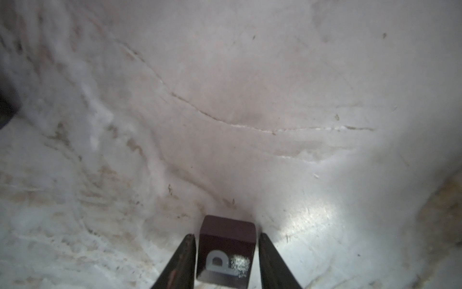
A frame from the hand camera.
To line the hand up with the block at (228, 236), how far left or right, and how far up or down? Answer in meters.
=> 0.000 m right, then 0.012 m up
